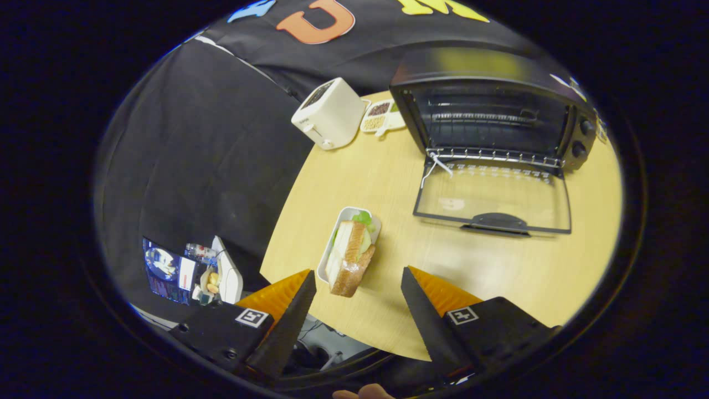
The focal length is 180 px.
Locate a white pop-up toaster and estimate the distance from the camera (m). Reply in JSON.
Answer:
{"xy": [329, 113], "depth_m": 0.367}

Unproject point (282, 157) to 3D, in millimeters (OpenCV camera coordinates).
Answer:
(-404, -300, 863)

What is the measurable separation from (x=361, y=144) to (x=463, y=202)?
310 mm

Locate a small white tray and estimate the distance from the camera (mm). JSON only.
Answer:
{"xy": [343, 215], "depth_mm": 321}

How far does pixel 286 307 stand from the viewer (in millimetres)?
83

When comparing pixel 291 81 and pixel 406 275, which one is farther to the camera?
pixel 291 81

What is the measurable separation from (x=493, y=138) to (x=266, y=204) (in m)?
1.018

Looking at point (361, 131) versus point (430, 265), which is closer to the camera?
point (430, 265)

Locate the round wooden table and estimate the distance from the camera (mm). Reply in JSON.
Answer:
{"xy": [498, 266], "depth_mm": 187}

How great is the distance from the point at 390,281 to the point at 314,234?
0.209 metres

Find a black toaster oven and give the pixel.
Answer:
(493,105)

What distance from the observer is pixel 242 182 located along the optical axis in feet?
2.574

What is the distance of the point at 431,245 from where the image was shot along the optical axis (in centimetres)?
26.1

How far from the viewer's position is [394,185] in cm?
35.1

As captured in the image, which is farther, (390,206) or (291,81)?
(291,81)

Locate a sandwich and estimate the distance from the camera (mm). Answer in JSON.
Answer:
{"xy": [350, 257], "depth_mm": 202}

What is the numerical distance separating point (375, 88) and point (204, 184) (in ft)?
3.071

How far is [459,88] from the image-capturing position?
0.138 metres

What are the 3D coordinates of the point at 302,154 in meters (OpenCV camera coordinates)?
(-0.309, -0.327, 0.926)

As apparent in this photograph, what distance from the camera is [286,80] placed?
0.613 meters

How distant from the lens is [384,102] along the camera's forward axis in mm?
471

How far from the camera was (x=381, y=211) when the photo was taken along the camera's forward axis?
338mm
